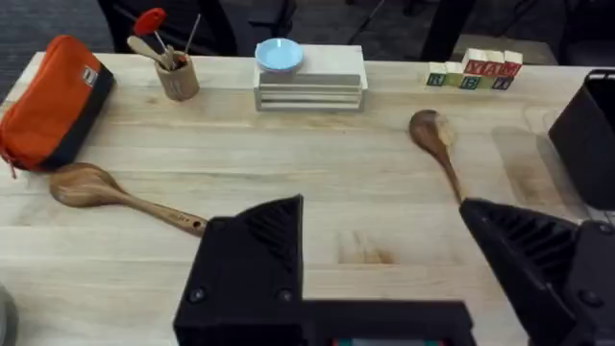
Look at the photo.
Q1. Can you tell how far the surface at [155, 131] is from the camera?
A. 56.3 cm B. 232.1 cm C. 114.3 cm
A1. A

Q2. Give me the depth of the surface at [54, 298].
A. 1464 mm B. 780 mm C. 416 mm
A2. C

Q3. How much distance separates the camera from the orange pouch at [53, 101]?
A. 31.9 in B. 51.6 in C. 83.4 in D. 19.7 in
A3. D

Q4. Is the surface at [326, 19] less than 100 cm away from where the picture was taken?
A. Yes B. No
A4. B

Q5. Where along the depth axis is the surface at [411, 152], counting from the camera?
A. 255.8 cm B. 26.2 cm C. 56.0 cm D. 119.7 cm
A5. C

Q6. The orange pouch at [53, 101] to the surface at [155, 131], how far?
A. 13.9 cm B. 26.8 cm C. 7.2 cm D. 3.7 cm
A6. A

